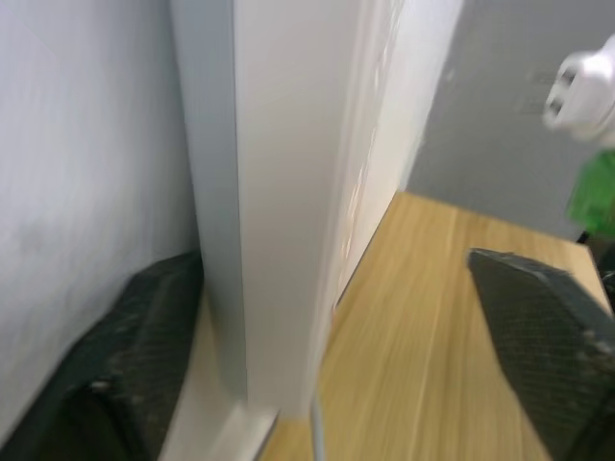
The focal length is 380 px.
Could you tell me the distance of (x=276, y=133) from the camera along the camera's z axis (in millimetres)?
67

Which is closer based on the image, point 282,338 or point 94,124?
point 94,124

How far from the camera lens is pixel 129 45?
0.07m

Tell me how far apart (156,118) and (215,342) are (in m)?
0.06

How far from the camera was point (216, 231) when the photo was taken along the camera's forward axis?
84 mm

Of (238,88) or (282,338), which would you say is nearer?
(238,88)

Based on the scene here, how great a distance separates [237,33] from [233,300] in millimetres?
58

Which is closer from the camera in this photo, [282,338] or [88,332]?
[88,332]

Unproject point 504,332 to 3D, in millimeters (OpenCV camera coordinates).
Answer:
(44, 24, 83)

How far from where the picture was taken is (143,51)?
0.07m

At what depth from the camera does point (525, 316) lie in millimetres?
75

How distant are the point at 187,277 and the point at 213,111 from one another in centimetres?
3.4

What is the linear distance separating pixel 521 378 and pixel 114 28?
102 mm

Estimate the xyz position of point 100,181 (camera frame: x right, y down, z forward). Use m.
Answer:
(-0.039, -0.008, 0.073)

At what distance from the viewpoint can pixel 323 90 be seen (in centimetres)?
6.2

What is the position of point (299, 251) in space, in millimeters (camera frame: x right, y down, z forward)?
(-1, 6, 80)

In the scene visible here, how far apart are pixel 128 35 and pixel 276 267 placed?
5.3 cm

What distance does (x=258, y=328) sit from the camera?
9.4cm

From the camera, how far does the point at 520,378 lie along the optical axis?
0.07 metres

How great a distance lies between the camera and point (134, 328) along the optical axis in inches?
2.44

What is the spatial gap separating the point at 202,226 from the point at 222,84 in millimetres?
33
